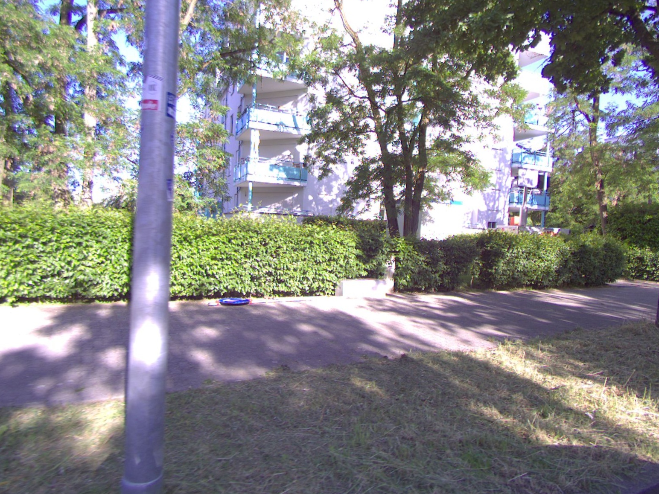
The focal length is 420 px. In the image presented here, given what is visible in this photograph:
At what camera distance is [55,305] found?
20.6 ft

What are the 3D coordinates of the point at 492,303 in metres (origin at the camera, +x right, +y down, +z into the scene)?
(3.41, 1.13, 9.05)

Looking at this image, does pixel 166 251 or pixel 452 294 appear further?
pixel 452 294

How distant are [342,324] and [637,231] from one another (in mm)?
17463

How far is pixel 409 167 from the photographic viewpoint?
16.4m

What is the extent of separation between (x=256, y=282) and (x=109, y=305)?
2676 millimetres

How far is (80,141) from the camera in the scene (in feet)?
37.2

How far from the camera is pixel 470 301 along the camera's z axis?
9154 mm

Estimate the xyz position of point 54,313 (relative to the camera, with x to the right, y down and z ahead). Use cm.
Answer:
(-393, 91, 574)

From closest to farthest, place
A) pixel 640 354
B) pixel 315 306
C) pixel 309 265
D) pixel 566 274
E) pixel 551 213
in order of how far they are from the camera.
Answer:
pixel 640 354, pixel 315 306, pixel 309 265, pixel 566 274, pixel 551 213

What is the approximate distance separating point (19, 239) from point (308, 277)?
5064 mm

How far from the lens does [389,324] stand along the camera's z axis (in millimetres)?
6471

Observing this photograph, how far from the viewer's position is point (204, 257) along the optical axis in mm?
7279

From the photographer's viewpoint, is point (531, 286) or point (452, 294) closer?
point (452, 294)

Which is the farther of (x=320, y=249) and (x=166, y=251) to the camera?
(x=320, y=249)

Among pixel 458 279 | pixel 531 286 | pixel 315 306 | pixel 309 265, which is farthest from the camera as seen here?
pixel 531 286

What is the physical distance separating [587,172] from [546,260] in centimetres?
984

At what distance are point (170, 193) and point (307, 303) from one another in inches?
231

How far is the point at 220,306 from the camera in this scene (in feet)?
22.7

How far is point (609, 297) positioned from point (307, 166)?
13.2m

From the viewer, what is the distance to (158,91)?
182 cm

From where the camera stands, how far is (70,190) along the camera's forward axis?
1558 centimetres

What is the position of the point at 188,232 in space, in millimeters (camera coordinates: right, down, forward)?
(-2523, -254, 7377)
